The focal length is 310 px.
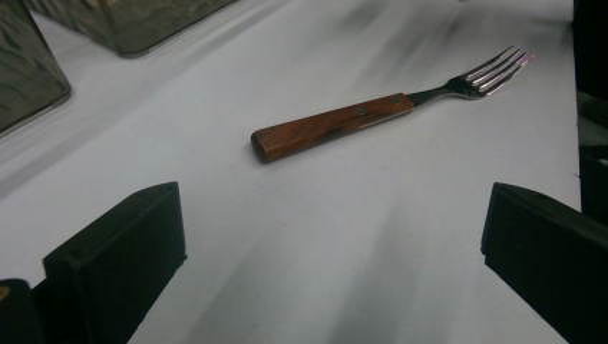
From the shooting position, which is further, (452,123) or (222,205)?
(452,123)

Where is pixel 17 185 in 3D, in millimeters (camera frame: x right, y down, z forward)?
(-122, 6, 131)

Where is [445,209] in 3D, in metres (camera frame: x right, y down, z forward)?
(0.069, 0.019, 0.153)

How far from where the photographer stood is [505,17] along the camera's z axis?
0.980 ft

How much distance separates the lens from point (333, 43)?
231mm

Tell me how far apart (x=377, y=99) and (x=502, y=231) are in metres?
0.123

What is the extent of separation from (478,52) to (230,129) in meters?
0.214

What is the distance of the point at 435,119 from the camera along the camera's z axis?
0.193 metres

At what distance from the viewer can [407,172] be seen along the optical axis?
0.164 meters

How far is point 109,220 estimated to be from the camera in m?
0.067

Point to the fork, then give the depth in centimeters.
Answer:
(359, 118), 17.1 centimeters

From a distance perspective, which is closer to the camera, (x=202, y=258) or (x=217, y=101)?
(x=202, y=258)

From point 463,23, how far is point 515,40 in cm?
4.6

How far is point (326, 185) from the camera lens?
15.2 cm

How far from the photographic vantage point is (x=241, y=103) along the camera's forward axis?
0.179 metres

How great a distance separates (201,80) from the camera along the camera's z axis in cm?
18.7

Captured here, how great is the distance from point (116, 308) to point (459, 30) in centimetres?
31.1

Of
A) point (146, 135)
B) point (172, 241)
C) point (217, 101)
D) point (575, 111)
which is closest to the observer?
point (172, 241)
